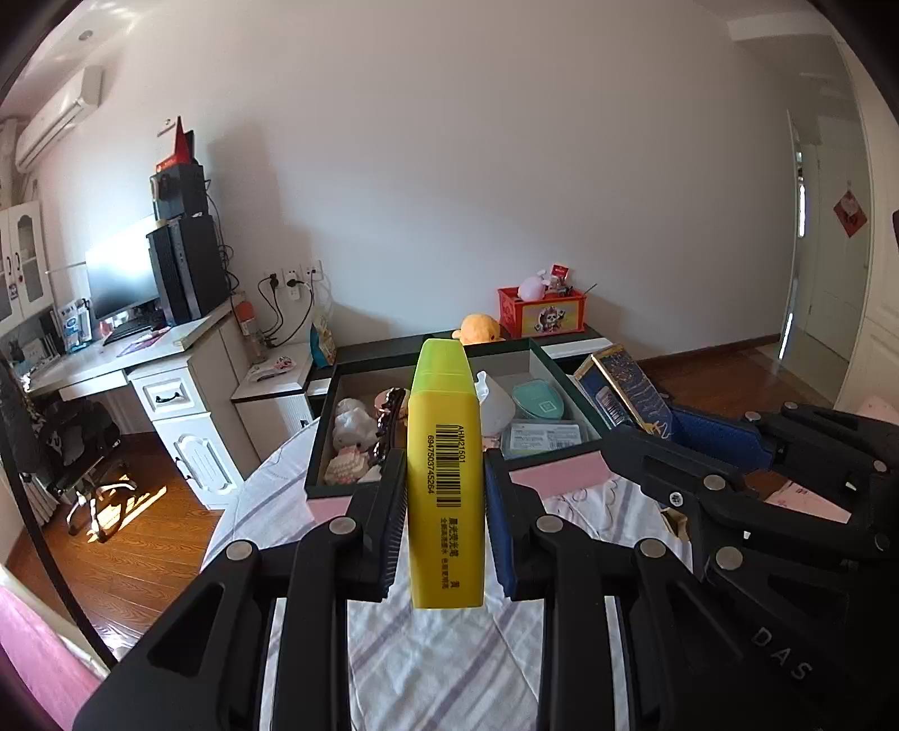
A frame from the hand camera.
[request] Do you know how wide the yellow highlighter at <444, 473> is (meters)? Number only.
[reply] 0.024
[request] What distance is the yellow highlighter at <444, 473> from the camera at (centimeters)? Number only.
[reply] 10.6
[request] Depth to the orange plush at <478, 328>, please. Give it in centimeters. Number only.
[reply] 124.8
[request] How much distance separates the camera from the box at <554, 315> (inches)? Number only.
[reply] 53.2
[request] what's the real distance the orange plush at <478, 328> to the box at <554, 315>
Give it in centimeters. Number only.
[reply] 34.8
